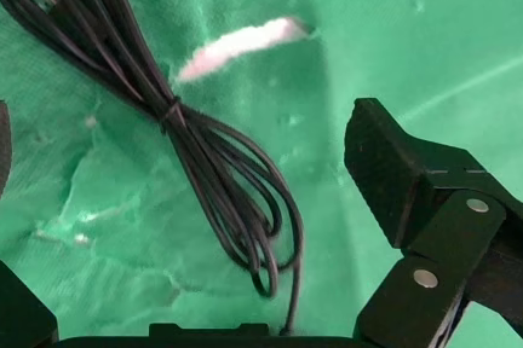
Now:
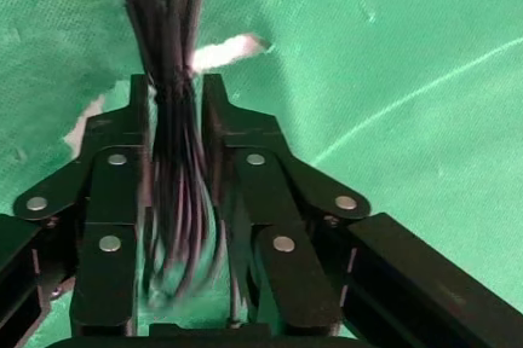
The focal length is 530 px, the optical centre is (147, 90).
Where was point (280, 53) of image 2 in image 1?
[323, 39]
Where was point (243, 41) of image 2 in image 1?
[284, 25]
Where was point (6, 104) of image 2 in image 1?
[28, 80]
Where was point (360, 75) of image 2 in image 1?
[403, 67]
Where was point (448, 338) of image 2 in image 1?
on the gripper
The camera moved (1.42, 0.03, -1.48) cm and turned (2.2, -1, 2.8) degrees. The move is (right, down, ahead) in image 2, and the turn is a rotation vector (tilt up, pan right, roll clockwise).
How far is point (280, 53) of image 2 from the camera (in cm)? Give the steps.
In image 1: (323, 39)
Lens distortion: small
With the camera's turn undone = (323, 39) rotated by (-2.2, 1, -2.8) degrees = (331, 50)
Shift in x = 331 - 280 = 51 px
Pixels from centre = 331 - 147 = 184 px
Depth = (focal length × move right - pixels from centre × move ahead) / shift = (530 × 1.42 - 184 × (-1.48)) / 51 = (752.6 - (-272.32)) / 51 = 1024.92 / 51 = 20.1 cm
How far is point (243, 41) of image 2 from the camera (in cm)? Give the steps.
In image 1: (284, 25)
Lens distortion: small
With the camera's turn undone = (284, 25) rotated by (-2.2, 1, -2.8) degrees = (290, 38)
Shift in x = 290 - 243 = 47 px
Pixels from centre = 290 - 147 = 143 px
Depth = (focal length × move right - pixels from centre × move ahead) / shift = (530 × 1.42 - 143 × (-1.48)) / 47 = (752.6 - (-211.64)) / 47 = 964.24 / 47 = 20.5 cm
